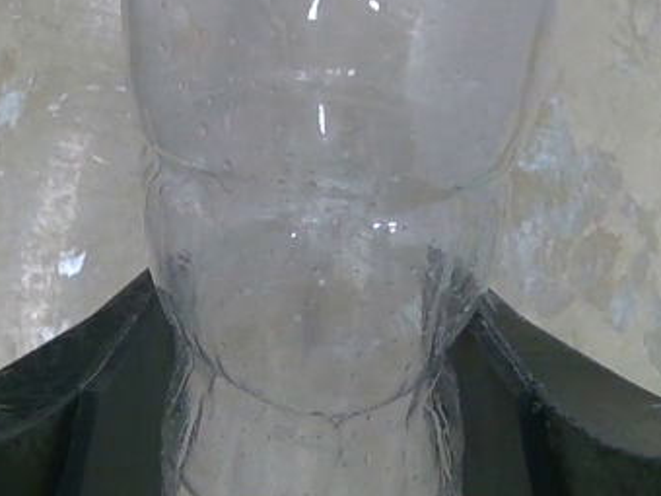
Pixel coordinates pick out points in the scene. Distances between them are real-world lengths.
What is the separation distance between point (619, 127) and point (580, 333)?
0.080 m

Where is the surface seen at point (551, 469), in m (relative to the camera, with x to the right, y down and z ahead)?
(0.019, 0.019, 0.069)

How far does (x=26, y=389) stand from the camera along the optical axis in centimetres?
8.4

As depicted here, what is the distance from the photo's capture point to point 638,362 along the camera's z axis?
294mm

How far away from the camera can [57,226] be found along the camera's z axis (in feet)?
0.885

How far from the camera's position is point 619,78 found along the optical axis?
29.0 cm

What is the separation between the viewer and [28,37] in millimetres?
266

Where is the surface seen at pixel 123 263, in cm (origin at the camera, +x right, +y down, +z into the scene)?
(-7.4, 0.5, 27.3)

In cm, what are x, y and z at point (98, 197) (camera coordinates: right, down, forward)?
(-8.3, -1.8, 27.1)

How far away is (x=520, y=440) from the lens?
0.258 feet

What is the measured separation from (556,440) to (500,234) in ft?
0.720

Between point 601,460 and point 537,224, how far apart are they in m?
0.238

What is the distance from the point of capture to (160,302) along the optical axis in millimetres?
121

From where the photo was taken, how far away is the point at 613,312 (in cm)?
29.2

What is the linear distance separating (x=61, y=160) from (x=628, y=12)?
8.69 inches

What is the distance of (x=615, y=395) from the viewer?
0.273 ft
